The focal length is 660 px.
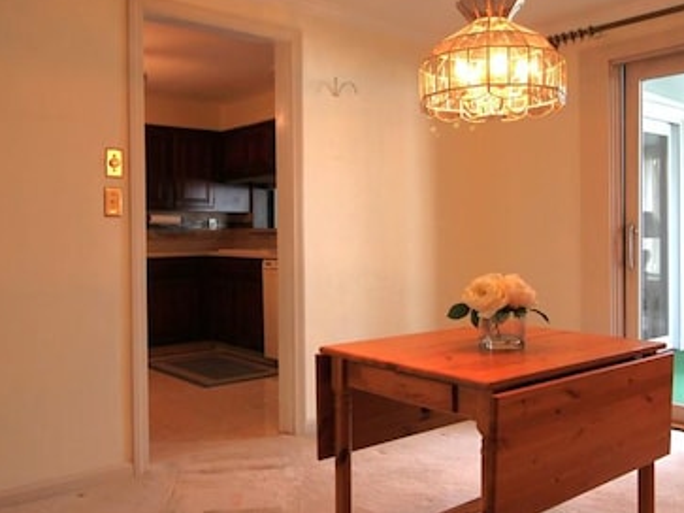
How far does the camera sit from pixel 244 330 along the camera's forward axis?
5527 mm

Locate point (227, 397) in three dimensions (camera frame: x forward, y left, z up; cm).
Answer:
(415, 72, -88)

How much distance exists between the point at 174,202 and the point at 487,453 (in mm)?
4754

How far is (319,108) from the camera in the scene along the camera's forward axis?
3.44m

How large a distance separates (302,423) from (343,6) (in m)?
2.17

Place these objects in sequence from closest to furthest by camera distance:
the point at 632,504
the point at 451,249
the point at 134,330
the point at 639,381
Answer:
the point at 639,381
the point at 632,504
the point at 134,330
the point at 451,249

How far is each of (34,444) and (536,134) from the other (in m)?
2.95

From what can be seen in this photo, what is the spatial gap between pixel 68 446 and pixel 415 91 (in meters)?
2.65

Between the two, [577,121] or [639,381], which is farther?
[577,121]

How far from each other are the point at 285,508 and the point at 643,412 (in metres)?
1.35

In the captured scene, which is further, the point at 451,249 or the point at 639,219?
the point at 451,249

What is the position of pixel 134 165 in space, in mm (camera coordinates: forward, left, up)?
(2815, 874, 387)

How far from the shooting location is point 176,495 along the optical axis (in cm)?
262

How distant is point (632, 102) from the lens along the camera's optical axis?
3.45 meters

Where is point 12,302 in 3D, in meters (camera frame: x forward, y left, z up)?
(2.55, 1.25, -0.18)

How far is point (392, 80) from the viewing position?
3789mm

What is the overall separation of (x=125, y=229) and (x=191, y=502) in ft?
3.75

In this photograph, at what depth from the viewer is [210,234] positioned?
6343mm

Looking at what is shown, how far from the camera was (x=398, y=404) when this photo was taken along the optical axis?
2002 mm

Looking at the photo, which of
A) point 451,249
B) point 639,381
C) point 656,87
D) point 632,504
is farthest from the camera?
point 451,249

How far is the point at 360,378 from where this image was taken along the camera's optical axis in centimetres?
173

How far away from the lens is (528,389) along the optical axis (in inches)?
57.5

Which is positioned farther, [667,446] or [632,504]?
[632,504]
